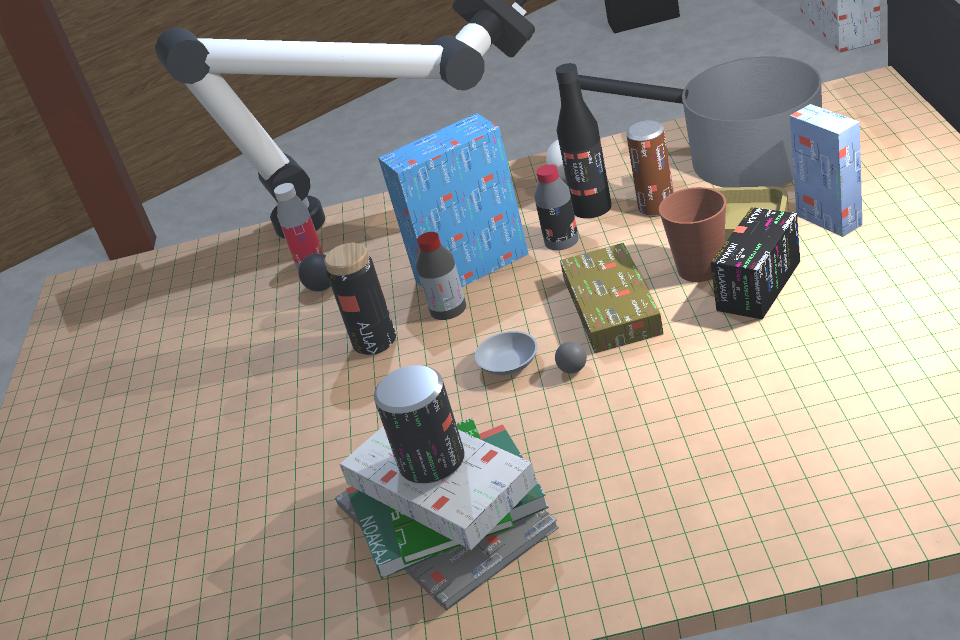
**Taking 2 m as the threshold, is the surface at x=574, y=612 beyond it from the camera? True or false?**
False.

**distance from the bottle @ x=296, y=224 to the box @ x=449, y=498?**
0.67 m.

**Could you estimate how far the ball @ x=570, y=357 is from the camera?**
1.45 m.

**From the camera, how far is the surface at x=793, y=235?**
1.52 m.

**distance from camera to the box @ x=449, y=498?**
1.23 m.

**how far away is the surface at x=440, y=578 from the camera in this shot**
1.24 m.

